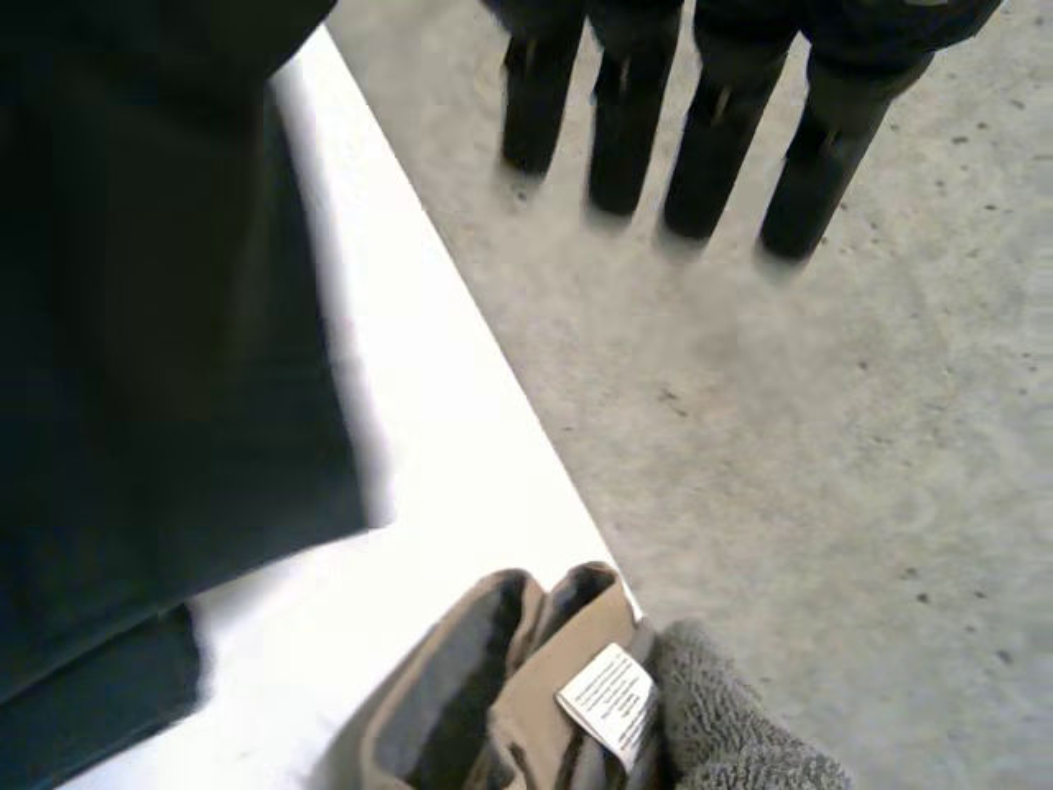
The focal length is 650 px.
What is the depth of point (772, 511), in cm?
52.4
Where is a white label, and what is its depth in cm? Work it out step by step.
Location: (611, 693)
Opposite edges: (582, 669), (644, 728)
Apparent size = sqrt((644 - 582)^2 + (728 - 669)^2) = 86 px
Real size: about 2.9 cm
Depth = focal length * real size / apparent size = 650 * 2.9 / 86 = 21.9 cm
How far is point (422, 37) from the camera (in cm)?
52.7
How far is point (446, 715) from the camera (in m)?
0.216
